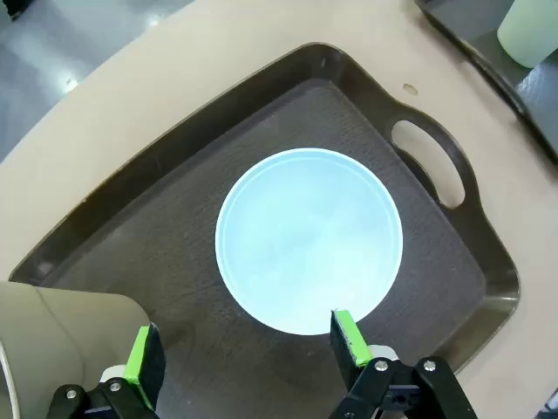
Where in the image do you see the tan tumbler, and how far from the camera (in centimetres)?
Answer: 61,340, 12 cm
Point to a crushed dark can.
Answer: not in the image
